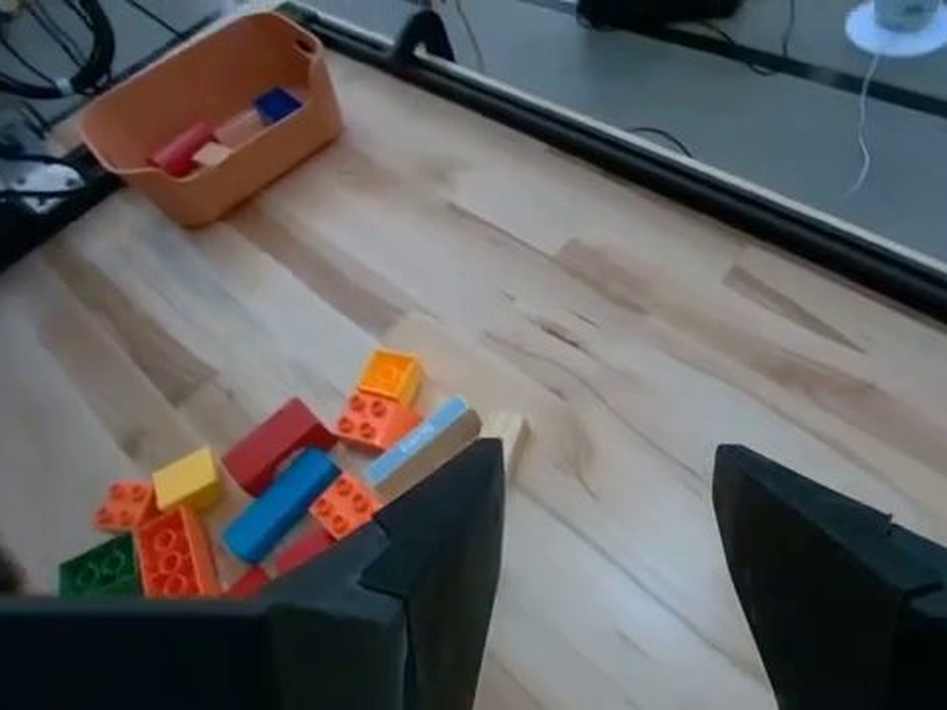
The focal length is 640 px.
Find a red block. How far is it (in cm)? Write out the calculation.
Position in the image: (292, 432)
Edge pixels: (238, 482), (316, 419)
Apparent size = sqrt((316 - 238)^2 + (482 - 419)^2) = 100 px
True size: about 5.9 cm
Depth = focal length * true size / apparent size = 640 * 5.9 / 100 = 37.8 cm
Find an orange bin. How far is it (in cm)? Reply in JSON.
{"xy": [261, 56], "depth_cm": 62.2}
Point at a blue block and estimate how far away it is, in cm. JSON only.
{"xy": [265, 521], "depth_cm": 38.5}
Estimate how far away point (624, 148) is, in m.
0.514
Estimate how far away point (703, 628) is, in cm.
32.7
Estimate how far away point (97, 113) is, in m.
0.561
